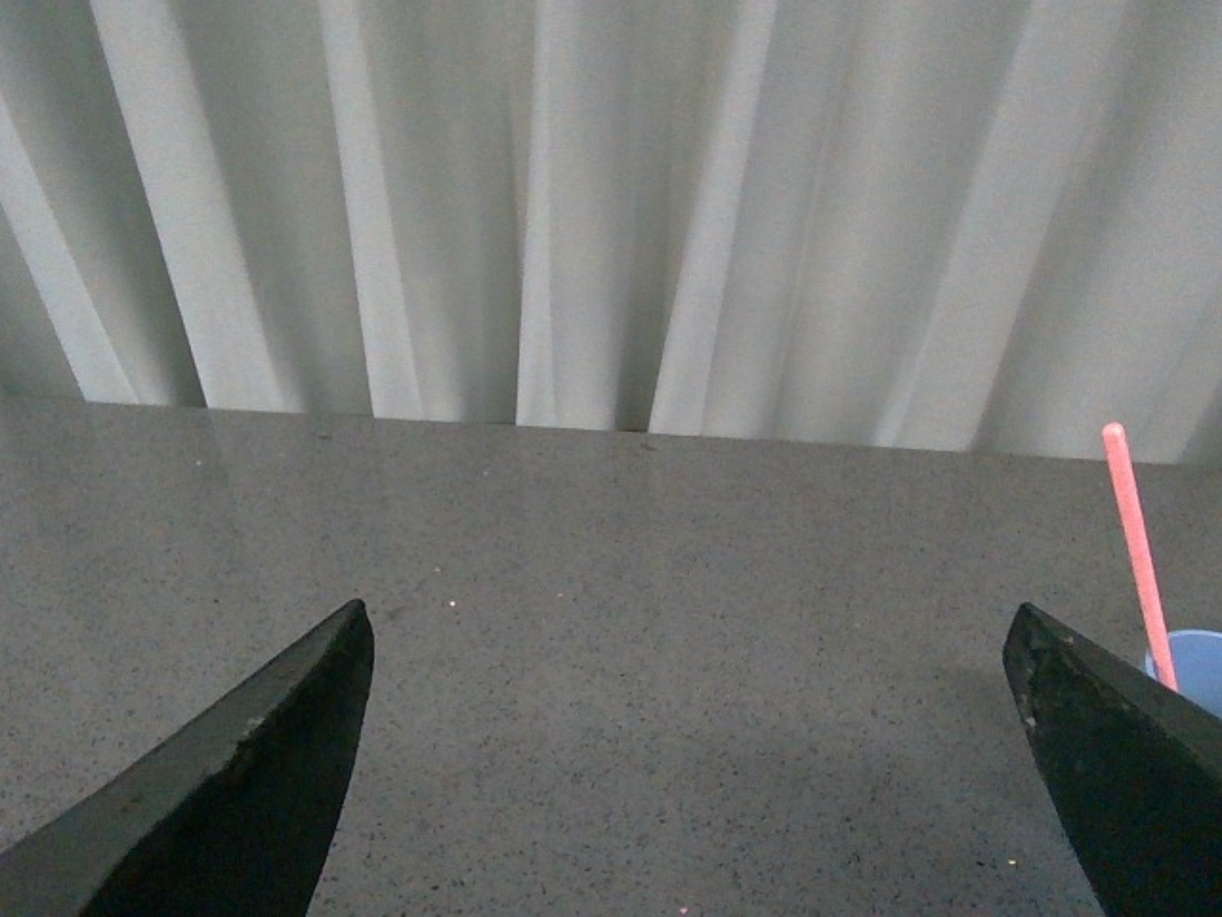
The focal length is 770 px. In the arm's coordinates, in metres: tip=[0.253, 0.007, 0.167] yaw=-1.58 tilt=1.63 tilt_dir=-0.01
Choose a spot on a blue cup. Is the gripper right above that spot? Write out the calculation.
Blue cup: pixel (1194, 648)
Where the gripper would land: below the picture
Gap right in the picture ≈ 0.255 m
Gap up in the picture ≈ 0.182 m
Picture right, in the arm's axes = (cos(yaw), sin(yaw)) = (cos(-1.58), sin(-1.58)) = (-0.009, -1.000)
Picture up, in the arm's axes = (-sin(yaw), cos(yaw)) = (1.000, -0.009)
Move = gap right × picture right + gap up × picture up = 0.255 × (-0.009, -1.000) + 0.182 × (1.000, -0.009) = (0.180, -0.257) m
New position = tip + move = (0.253, 0.007) + (0.180, -0.257) = (0.433, -0.250) m
Length of the move = √(0.180² + (-0.257)²) = 0.314 m
Lined up (within 0.02 m)? 0.314 ≥ 0.02, so no
